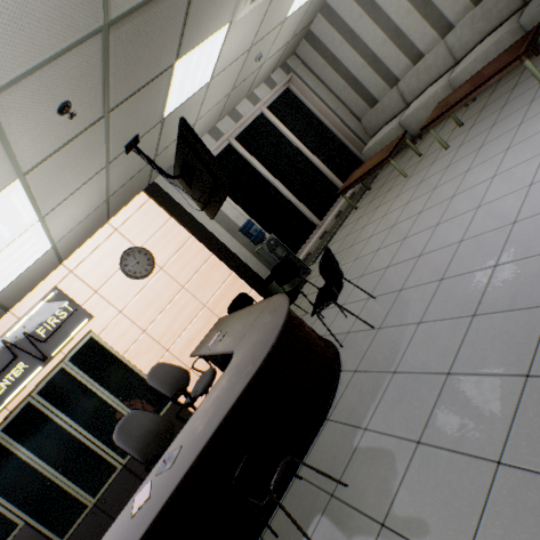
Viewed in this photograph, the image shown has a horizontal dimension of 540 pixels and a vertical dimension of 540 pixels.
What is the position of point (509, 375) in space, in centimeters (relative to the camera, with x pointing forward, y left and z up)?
(208, -133, -59)

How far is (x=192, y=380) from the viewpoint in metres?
6.08

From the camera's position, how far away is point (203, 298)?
650cm

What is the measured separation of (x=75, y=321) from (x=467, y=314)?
530 centimetres

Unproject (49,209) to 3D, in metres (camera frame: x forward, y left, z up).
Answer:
(3.93, 2.43, 0.66)

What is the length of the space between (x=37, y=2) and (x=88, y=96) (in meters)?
1.06

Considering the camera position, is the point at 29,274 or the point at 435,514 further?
the point at 29,274

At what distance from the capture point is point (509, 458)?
1.75m

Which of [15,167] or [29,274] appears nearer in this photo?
[15,167]

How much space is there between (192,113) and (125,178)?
1469 mm

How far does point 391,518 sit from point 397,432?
537 millimetres

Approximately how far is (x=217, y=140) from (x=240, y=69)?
162 cm

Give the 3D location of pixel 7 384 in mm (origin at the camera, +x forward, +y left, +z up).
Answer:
(4999, 3734, -1627)

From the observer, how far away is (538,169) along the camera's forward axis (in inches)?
134

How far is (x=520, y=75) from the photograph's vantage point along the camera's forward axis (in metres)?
5.67

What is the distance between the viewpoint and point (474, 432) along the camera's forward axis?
1988 millimetres

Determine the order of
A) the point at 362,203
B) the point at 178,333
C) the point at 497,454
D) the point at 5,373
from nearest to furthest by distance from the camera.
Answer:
1. the point at 497,454
2. the point at 5,373
3. the point at 178,333
4. the point at 362,203

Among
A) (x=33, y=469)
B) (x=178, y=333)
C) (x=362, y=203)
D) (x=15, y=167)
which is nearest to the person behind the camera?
(x=15, y=167)

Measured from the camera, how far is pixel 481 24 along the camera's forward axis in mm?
6270

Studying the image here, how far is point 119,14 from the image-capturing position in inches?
103

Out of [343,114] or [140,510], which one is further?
[343,114]

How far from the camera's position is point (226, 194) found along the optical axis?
13.3 feet

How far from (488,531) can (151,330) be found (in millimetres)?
5295
